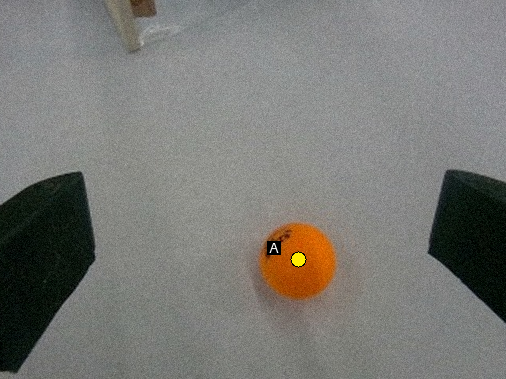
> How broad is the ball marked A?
~39 millimeters
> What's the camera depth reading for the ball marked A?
~169 millimeters
